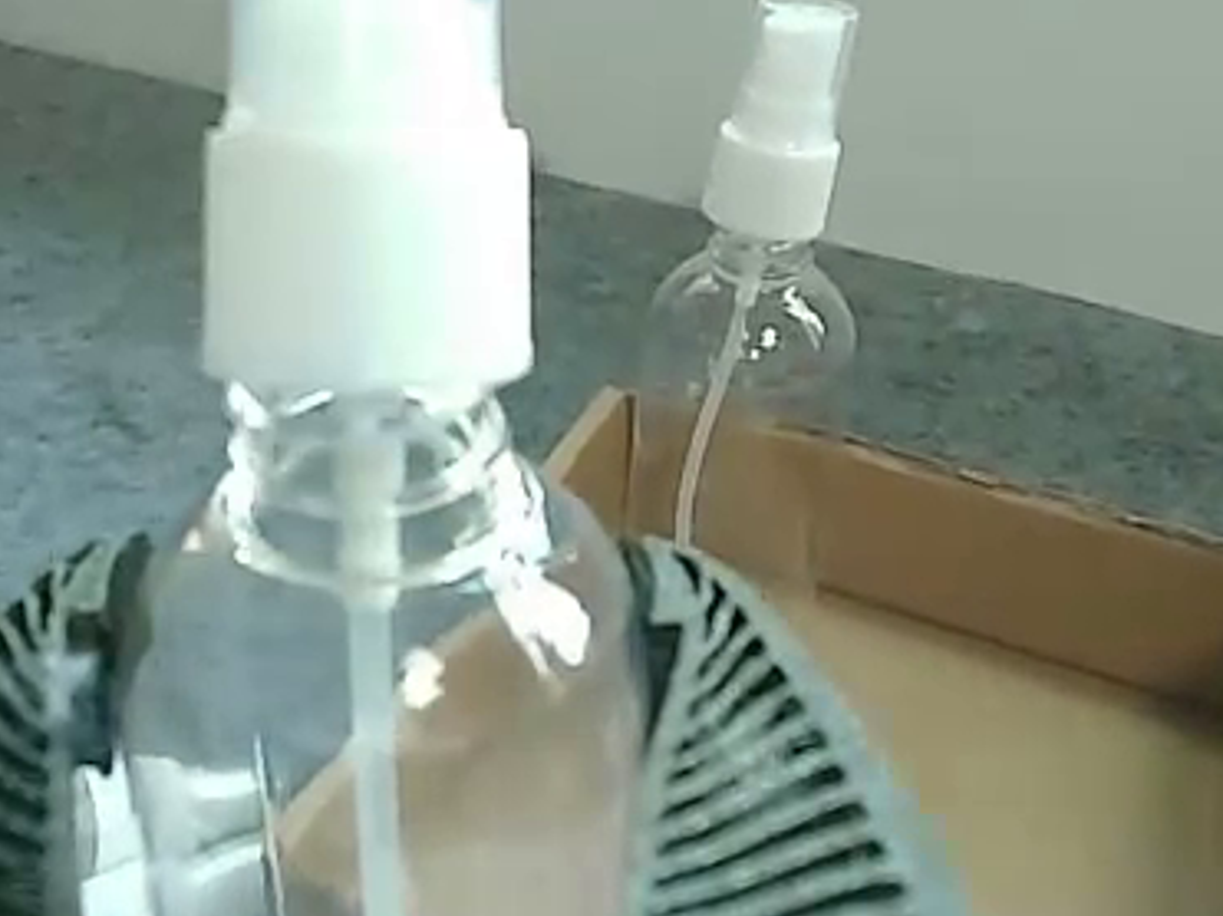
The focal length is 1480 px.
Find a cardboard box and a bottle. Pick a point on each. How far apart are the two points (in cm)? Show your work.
Cardboard box: at (1105, 696), depth ≈ 31.7 cm
Bottle: at (746, 337), depth ≈ 28.5 cm
Gap in the image plane ≈ 11.3 cm
Depth gap = 31.7 − 28.5 = 3.2 cm
Total distance = √(gap in the image plane² + depth gap²) = √(11.3² + 3.2²) = 11.7 cm
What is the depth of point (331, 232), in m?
0.092
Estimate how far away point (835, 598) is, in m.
0.344
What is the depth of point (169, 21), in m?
0.597
